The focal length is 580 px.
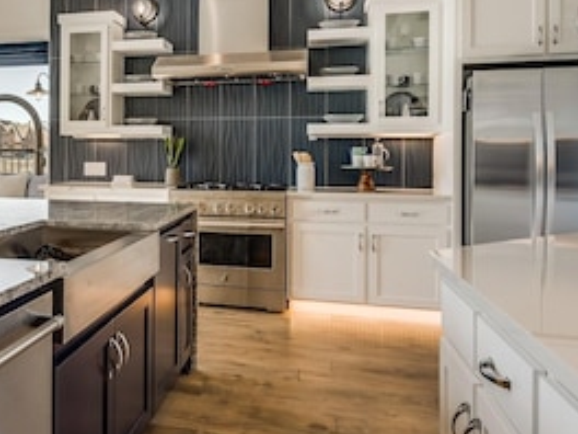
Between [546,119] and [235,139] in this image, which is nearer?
[546,119]

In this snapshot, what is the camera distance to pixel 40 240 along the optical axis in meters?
2.07

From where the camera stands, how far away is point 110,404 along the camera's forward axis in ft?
5.83

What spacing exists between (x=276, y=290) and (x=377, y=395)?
144cm

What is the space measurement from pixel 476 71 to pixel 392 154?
3.56 ft

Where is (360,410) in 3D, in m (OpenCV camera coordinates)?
(0.27, 0.84, 2.83)

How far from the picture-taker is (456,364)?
162 cm

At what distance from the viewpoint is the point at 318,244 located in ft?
14.4

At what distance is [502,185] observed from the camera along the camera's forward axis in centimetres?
381

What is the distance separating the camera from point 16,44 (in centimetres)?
570

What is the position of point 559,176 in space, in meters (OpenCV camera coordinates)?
(1.48, -0.26, 3.74)

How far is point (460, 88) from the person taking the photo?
3927mm

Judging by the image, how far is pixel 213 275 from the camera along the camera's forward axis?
435 cm

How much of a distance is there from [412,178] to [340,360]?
1888 mm

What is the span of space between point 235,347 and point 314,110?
216 centimetres

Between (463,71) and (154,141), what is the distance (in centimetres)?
251

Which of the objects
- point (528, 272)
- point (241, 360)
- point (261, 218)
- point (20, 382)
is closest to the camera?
point (20, 382)

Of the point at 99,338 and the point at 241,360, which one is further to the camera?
the point at 241,360

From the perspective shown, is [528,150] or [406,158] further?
[406,158]

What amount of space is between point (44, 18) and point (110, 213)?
3.87 meters

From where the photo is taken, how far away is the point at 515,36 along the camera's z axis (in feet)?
12.5

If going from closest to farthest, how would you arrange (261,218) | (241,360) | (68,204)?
(68,204) < (241,360) < (261,218)

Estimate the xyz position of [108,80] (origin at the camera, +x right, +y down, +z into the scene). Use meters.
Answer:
(-1.52, -1.15, 4.60)
